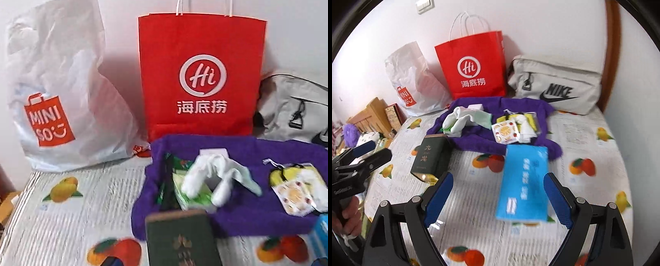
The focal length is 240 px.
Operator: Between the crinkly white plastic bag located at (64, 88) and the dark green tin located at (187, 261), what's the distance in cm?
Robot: 30.8
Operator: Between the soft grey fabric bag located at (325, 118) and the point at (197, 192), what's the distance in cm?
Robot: 33.3
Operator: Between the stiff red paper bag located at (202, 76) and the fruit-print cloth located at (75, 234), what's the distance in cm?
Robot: 34.8
